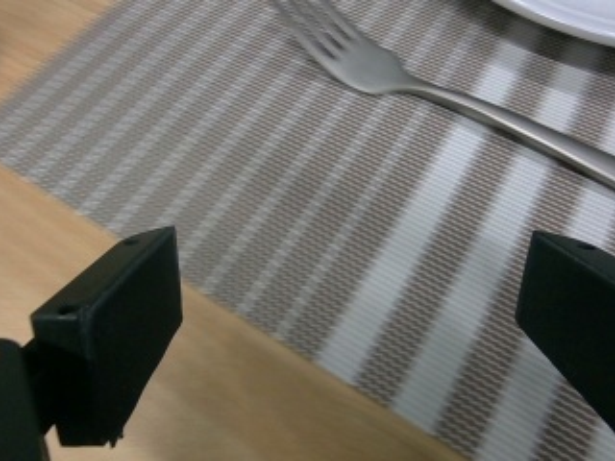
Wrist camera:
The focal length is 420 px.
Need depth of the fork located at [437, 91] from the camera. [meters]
The camera is 0.147 meters from the fork located at [437, 91].

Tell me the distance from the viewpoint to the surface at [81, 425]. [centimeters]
The camera is 6.4 centimeters from the surface at [81, 425].

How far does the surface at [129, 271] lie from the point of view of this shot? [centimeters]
I'd estimate 7.2 centimeters.

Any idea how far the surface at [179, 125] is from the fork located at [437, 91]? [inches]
~3.6 inches

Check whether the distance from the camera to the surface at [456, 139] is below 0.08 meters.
No.

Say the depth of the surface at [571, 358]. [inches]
About 3.1 inches.

